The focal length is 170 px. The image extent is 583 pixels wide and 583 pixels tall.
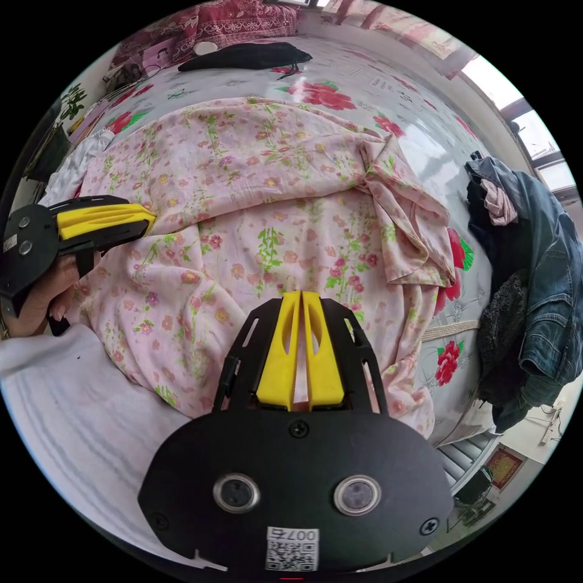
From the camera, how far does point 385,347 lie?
18.3cm

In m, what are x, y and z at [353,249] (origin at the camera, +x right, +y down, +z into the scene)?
(0.068, -0.055, 0.181)

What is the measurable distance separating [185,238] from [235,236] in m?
0.052

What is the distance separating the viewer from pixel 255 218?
168mm

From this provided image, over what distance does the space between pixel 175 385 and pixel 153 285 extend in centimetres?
9.8

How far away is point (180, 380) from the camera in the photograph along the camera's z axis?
122 millimetres

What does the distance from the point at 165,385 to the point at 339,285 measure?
7.96 inches

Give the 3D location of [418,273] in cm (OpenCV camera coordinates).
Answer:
(15.0, -3.0, 17.1)

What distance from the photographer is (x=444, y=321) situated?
0.201 meters

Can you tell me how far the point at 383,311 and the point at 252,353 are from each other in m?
0.165

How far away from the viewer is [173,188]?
14.7 centimetres

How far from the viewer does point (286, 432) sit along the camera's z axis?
0.043 meters

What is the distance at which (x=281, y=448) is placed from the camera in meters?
0.039

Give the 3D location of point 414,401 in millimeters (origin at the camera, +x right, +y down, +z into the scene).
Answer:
(150, 127, 156)

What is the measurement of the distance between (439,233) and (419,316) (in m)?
0.124

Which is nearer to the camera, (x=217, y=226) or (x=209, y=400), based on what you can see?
(x=209, y=400)

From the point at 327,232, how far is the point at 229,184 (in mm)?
120

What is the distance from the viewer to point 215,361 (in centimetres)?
12.9

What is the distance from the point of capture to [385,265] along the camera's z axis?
0.170 meters

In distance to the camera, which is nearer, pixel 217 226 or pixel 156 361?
pixel 156 361
